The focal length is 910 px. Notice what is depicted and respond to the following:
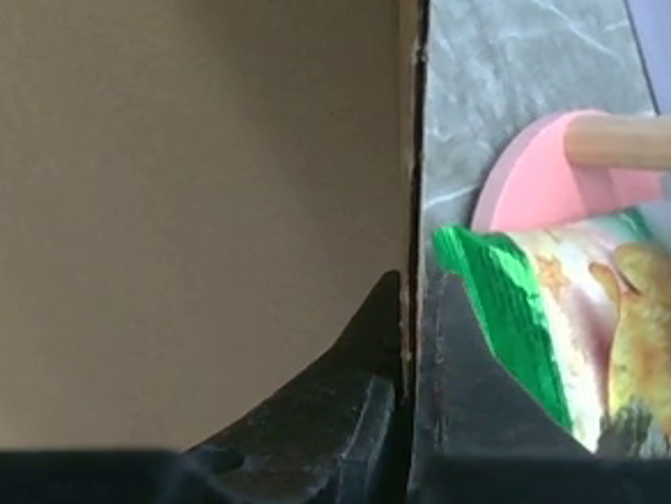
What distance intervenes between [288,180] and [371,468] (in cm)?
10.3

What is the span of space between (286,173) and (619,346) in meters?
0.305

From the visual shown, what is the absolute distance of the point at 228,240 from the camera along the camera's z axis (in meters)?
0.180

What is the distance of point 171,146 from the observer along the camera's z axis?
175 millimetres

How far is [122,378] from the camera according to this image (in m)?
0.196

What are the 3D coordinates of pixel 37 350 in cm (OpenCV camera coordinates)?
(-6.0, 2.0, 19.6)

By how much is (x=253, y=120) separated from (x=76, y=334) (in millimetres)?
60

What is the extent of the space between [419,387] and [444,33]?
403mm

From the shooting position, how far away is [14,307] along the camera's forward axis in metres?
0.192

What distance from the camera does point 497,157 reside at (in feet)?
1.668

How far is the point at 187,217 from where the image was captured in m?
0.180

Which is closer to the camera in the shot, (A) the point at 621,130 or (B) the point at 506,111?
(A) the point at 621,130

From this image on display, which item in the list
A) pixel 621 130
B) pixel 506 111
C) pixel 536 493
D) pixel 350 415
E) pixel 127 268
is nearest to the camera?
pixel 536 493

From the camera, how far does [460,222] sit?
49.7 cm

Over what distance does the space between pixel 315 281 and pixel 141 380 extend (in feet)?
0.150

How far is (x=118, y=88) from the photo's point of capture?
0.564 feet

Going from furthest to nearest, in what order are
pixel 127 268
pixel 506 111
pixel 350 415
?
pixel 506 111, pixel 127 268, pixel 350 415

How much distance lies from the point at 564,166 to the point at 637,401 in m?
0.141

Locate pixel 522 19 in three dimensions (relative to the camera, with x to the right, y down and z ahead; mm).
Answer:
(109, -135, 511)

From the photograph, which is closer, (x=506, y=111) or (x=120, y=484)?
(x=120, y=484)

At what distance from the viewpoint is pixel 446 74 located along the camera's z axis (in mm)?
478

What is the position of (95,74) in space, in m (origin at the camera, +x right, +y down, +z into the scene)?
(-0.044, -0.033, 0.172)

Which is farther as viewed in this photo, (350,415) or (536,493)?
(350,415)
